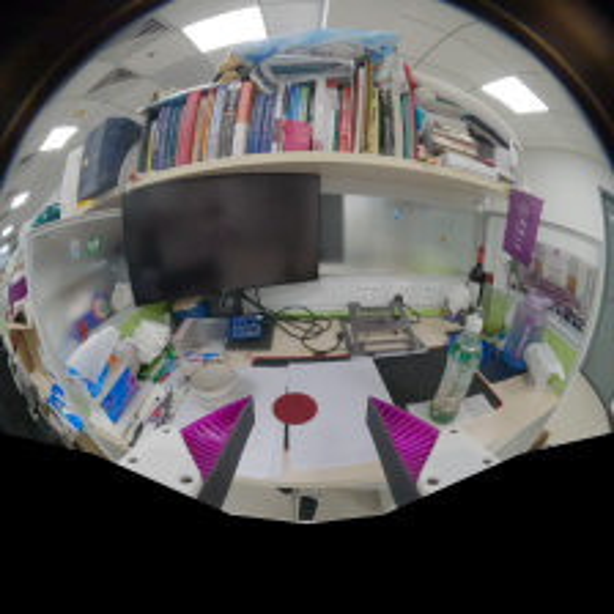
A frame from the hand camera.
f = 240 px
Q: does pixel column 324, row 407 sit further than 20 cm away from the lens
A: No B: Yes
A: B
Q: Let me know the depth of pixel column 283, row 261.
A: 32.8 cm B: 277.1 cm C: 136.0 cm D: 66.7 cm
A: D
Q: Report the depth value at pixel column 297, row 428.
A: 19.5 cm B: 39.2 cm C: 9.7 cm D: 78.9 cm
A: B
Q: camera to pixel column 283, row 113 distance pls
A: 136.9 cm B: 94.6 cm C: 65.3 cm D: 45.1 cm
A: D
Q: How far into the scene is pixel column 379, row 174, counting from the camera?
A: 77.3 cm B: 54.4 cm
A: B
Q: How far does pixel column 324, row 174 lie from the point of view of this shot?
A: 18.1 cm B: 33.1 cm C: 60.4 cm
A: C
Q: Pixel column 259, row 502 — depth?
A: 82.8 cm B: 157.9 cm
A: A
